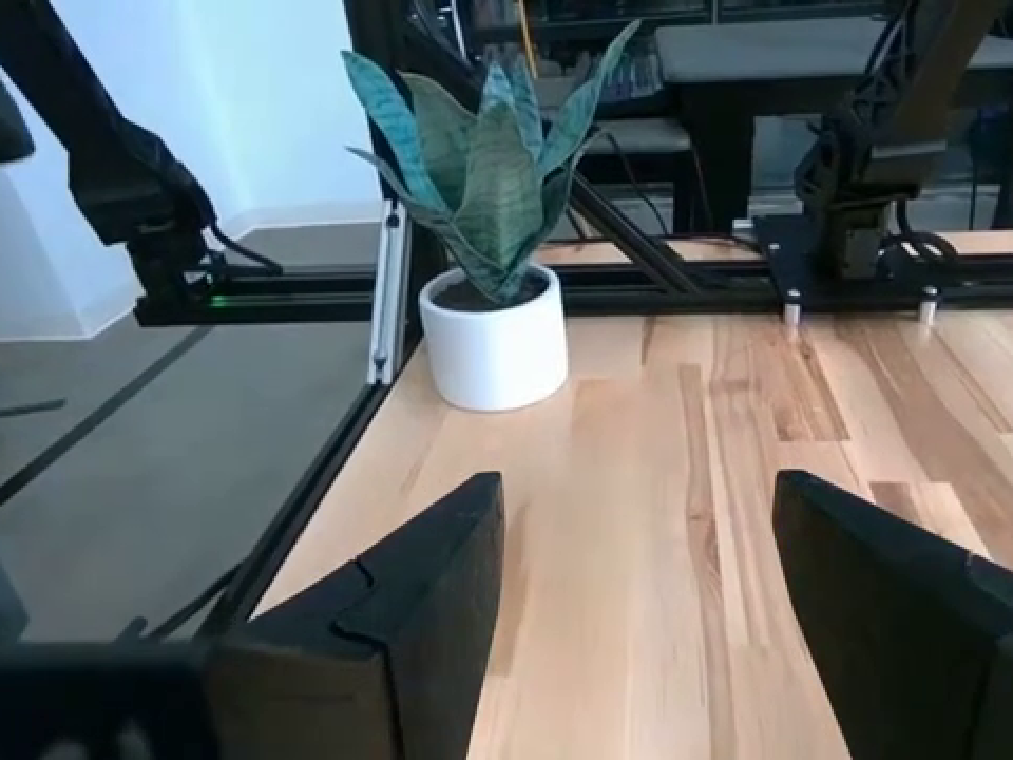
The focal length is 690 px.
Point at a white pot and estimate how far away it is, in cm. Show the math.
Pixel: (494, 349)
Endpoints: (427, 344), (564, 332)
Span in pixels = √((564 - 427)² + (344 - 332)²) = 138 px
Actual span ≈ 9.2 cm
Distance = focal length × actual span / span in pixels = 690 × 9.2 / 138 = 46.0 cm
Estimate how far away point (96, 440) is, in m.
1.979
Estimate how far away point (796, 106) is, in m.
0.815
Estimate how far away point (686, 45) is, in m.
1.016
